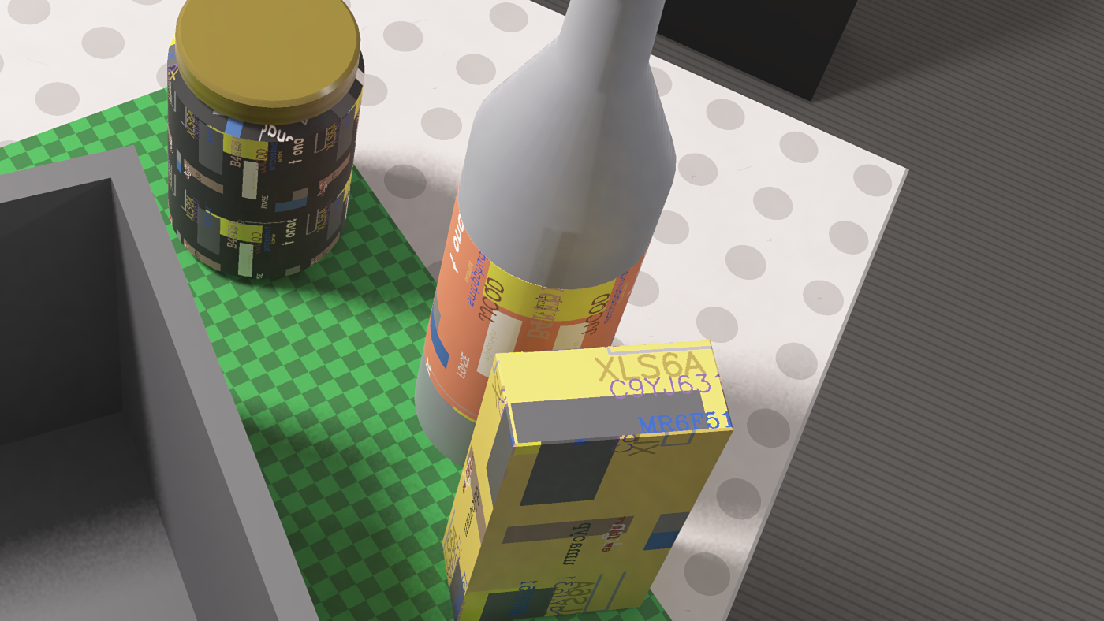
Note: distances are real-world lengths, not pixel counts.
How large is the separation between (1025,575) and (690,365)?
1260 mm

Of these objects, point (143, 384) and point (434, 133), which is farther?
point (434, 133)

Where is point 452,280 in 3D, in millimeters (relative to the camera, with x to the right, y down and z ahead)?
(-39, -12, 699)

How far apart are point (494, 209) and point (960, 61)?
1645mm

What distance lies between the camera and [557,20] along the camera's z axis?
0.938 metres

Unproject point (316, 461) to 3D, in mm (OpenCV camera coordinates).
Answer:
(-101, 65, 775)

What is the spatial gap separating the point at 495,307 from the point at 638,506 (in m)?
0.092

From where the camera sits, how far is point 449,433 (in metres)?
0.771

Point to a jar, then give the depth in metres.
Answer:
(262,131), 0.728 metres

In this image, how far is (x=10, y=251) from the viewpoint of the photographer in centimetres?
64.2

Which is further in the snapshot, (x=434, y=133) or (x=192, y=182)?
(x=434, y=133)

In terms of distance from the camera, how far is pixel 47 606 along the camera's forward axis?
71.6 cm

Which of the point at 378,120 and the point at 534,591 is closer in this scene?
the point at 534,591

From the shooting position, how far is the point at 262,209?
0.768 metres

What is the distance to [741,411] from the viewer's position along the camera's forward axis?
826mm

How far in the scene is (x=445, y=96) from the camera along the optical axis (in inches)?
35.32

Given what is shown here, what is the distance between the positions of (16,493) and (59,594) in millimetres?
49

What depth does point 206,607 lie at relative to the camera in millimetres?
690
